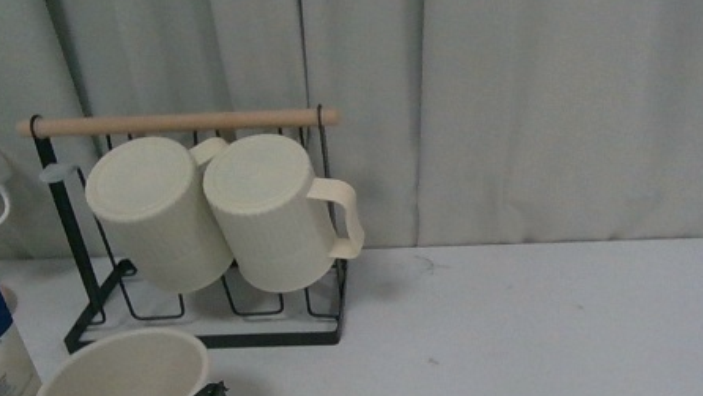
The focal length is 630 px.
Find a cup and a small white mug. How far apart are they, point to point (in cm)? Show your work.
Cup: pixel (267, 194), depth ≈ 41.4 cm
Small white mug: pixel (144, 186), depth ≈ 41.6 cm
Offset across the image ≈ 8.3 cm
Depth offset = 41.6 - 41.4 = 0.2 cm
Total distance = √(offset across the image² + depth offset²) = √(8.3² + 0.2²) = 8.3 cm
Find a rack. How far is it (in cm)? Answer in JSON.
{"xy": [270, 321], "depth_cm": 52.7}
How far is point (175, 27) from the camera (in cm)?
49.2
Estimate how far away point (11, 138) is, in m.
0.54
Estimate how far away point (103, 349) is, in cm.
37.9
